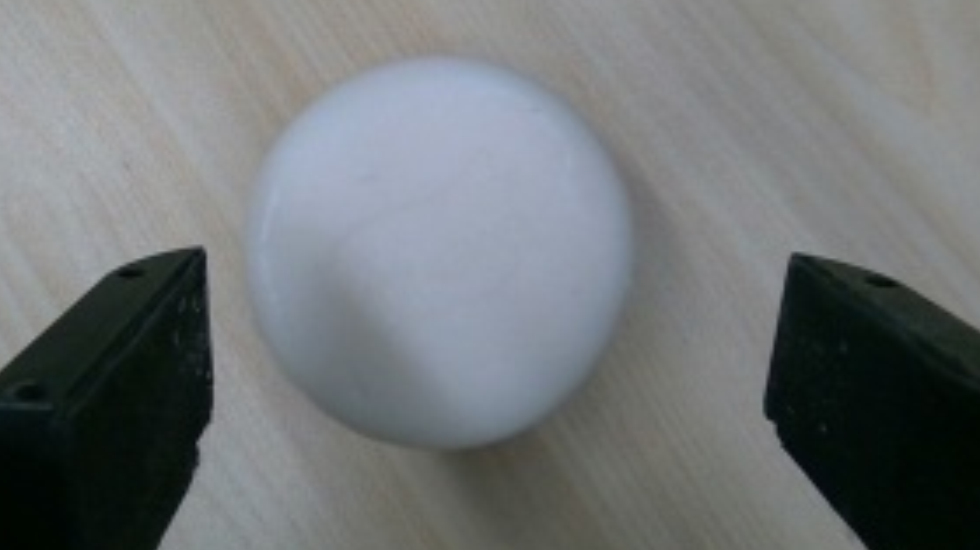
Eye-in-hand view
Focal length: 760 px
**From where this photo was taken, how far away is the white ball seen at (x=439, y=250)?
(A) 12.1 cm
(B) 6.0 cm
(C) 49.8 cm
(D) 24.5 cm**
(A) 12.1 cm

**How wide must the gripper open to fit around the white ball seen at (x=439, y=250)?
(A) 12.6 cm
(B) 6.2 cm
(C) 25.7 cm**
(B) 6.2 cm

